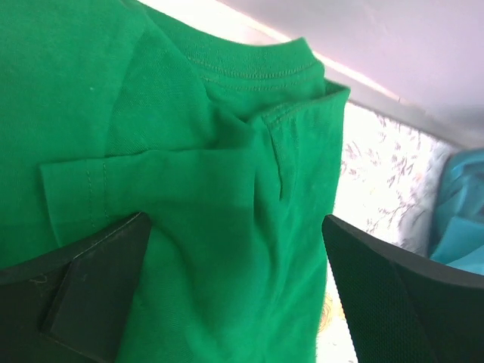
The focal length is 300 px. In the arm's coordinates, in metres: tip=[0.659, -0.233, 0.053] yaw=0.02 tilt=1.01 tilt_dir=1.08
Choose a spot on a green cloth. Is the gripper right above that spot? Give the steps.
Green cloth: at (133, 111)
Going straight down, the gripper lands at: (225, 218)
Offset right in the image: about -0.041 m
Offset up in the image: about 0.053 m
Image right, in the arm's axes = (cos(yaw), sin(yaw)) = (cos(0.02), sin(0.02)) = (1.000, 0.020)
Image up, in the arm's axes = (-sin(yaw), cos(yaw)) = (-0.020, 1.000)
Move = offset right * image right + offset up * image up = -0.041 * (1.000, 0.020) + 0.053 * (-0.020, 1.000) = (-0.042, 0.052) m
Goal = tip + move = (0.659, -0.233) + (-0.042, 0.052) = (0.617, -0.181) m
Length of the move = sqrt((-0.042)^2 + 0.052^2) = 0.067 m
Lined up (within 0.02 m)? 0.067 >= 0.02, so no
